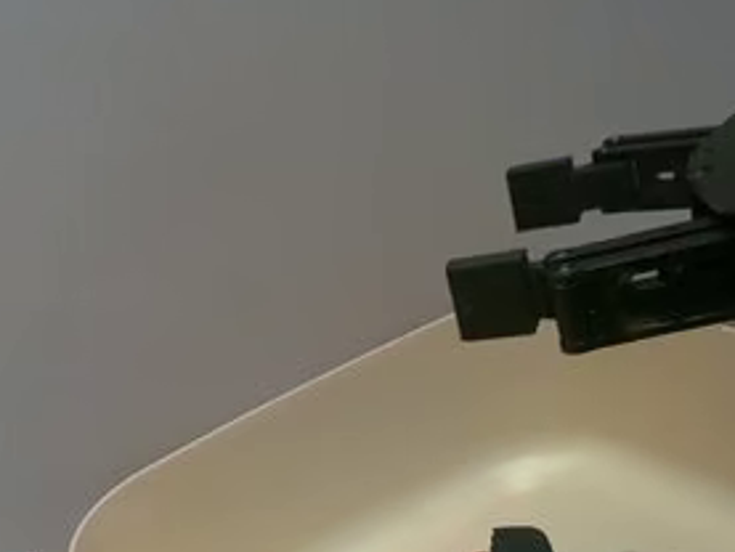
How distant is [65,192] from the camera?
360mm

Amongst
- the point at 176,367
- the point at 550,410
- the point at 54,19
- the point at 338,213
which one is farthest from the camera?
the point at 550,410

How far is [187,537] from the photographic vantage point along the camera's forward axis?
39.1 centimetres

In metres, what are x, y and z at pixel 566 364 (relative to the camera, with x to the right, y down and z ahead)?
(0.083, 0.039, 0.459)

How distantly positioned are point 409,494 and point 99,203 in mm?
183

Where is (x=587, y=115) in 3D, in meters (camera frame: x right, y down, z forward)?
(0.098, -0.072, 0.501)

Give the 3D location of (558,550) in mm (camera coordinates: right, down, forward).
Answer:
(74, 108, 417)

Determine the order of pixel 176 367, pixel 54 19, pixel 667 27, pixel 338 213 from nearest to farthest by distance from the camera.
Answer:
pixel 54 19
pixel 176 367
pixel 338 213
pixel 667 27

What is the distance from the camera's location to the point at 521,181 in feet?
1.048

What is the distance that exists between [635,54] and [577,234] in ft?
0.285

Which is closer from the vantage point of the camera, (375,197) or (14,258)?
(14,258)

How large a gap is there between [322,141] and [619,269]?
0.211m

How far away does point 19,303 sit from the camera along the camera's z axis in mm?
355

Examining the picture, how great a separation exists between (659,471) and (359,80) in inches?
7.72

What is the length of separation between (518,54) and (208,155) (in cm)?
15.5

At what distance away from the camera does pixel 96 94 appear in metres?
0.363

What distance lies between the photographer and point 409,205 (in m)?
0.449

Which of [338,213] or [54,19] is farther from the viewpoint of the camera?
[338,213]

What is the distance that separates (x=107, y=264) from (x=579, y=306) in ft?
0.650

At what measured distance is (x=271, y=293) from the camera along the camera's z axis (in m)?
0.415

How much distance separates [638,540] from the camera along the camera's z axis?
41.2cm

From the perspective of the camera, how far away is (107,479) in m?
0.383

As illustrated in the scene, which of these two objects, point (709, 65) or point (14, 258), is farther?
point (709, 65)
